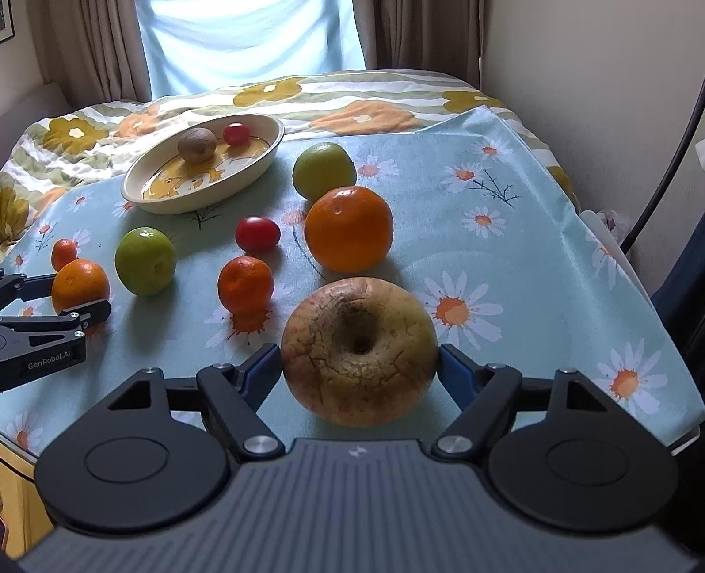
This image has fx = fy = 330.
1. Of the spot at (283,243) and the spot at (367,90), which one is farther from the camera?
the spot at (367,90)
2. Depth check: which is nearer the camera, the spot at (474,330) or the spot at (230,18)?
the spot at (474,330)
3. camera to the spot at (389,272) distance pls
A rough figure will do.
9 in
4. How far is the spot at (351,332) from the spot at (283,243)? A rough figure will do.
6 in
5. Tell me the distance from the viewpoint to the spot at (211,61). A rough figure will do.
50 in
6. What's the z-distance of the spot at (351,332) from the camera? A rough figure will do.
5 in
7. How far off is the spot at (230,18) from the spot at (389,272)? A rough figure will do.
65 in
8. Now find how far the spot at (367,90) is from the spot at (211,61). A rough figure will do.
37 in
